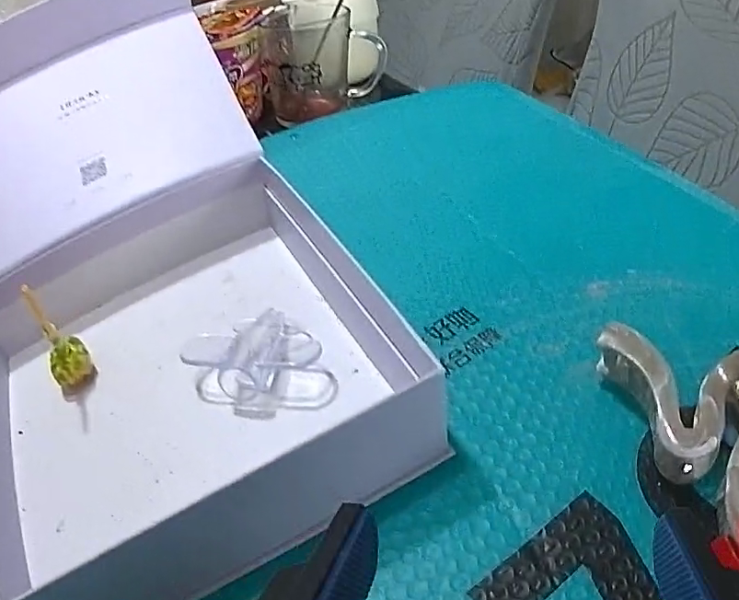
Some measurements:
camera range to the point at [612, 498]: 8 inches
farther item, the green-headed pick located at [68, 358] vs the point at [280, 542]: the green-headed pick located at [68, 358]
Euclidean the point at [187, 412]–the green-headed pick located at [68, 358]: 3 inches
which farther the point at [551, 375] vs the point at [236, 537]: the point at [551, 375]
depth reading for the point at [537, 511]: 9 inches
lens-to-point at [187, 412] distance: 11 inches
